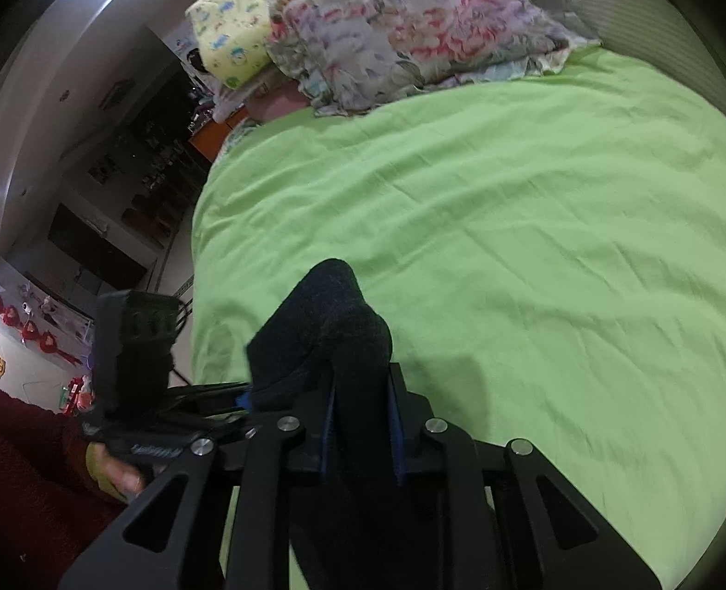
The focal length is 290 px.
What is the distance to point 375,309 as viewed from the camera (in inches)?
8.14

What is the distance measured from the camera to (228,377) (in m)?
0.257

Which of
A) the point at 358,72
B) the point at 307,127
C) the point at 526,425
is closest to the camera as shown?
the point at 526,425

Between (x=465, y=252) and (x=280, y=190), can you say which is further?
(x=280, y=190)

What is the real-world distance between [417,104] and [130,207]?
4292 mm

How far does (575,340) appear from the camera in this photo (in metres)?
0.125

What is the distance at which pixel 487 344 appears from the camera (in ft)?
0.507

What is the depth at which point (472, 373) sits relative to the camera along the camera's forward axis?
0.152 meters

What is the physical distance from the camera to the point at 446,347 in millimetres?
167

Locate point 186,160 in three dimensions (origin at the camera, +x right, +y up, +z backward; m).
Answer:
(-2.639, 2.008, -3.252)

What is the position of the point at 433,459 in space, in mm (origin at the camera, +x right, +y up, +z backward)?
(20, -46, -68)

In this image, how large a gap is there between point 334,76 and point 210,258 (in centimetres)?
33.6

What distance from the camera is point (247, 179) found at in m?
0.377

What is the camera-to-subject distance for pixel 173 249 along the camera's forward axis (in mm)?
2996

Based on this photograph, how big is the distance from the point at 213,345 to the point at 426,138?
1.081 feet

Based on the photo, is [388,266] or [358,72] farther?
[358,72]

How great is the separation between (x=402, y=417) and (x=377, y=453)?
0.121ft

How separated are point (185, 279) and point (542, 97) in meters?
2.852

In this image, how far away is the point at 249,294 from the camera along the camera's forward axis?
0.285m

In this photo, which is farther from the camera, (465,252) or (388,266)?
(388,266)

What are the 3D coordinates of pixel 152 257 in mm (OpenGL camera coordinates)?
(-3016, 535, -3190)

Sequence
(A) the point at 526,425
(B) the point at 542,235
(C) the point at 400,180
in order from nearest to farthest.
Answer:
(A) the point at 526,425
(B) the point at 542,235
(C) the point at 400,180

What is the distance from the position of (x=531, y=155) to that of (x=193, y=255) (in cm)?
51.3
